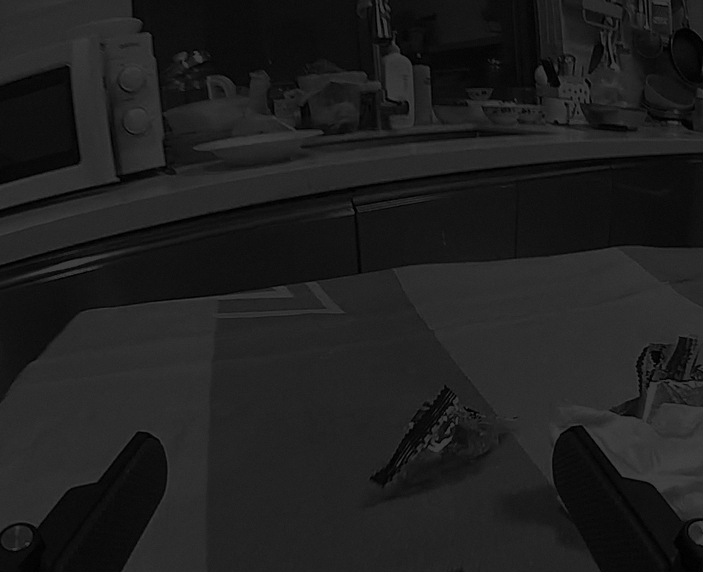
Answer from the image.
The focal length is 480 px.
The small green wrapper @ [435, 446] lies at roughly 0.241 m from the camera.
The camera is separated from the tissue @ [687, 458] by 0.184 m.
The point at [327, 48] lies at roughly 1.347 m from the camera.
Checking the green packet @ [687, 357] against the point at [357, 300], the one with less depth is the green packet @ [687, 357].
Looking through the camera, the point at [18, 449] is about 0.263 m away.
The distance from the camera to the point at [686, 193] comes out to 1.264 m.
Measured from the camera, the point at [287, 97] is 1.183 m away.
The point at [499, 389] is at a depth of 0.300 m.
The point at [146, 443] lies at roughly 0.096 m from the camera.
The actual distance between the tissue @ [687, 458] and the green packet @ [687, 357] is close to 0.082 m.
